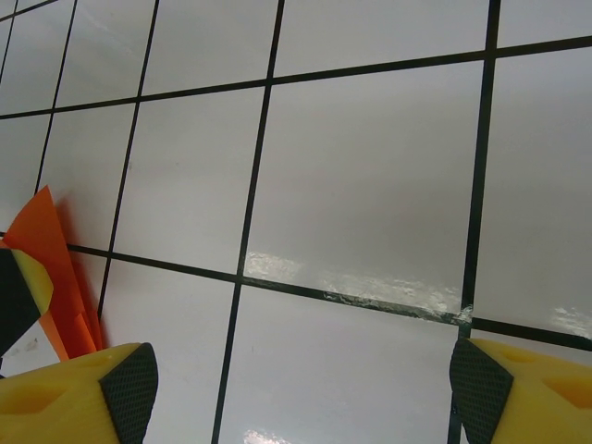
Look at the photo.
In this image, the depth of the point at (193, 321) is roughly 185 millimeters.
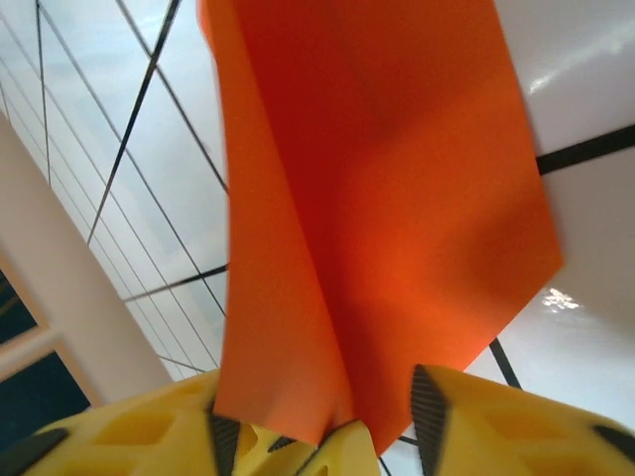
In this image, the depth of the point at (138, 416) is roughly 71 millimeters.
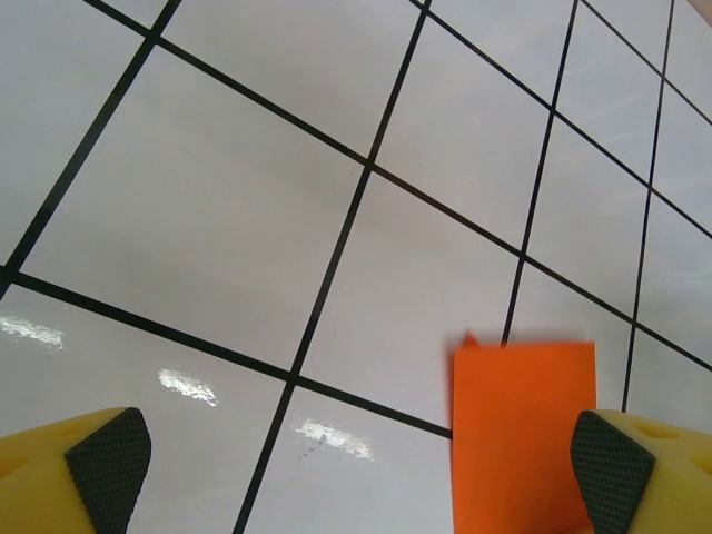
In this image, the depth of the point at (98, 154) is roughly 152 millimeters.
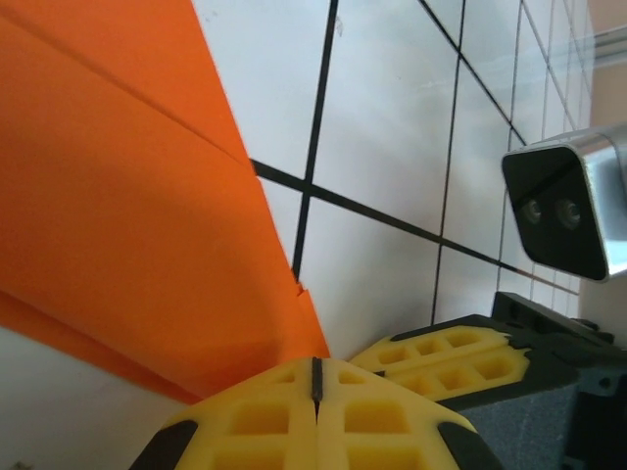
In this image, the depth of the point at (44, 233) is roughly 65 millimeters.
